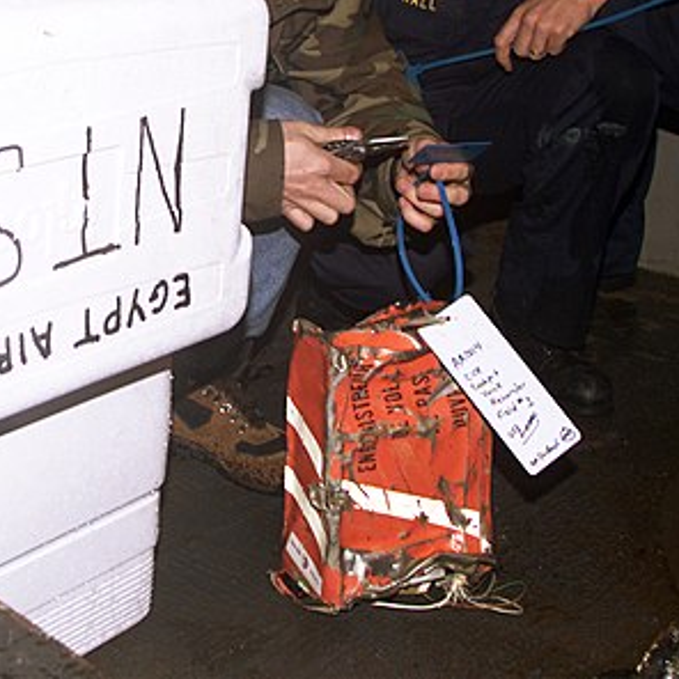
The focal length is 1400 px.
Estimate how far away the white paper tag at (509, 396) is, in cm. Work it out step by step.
Edges: (439, 310), (558, 459)
Physical size: about 24.5 cm
Size in pixels = sqrt((558 - 439)^2 + (459 - 310)^2) = 191 px
Distance = focal length * physical size / size in pixels = 1400 * 24.5 / 191 = 179.6 cm
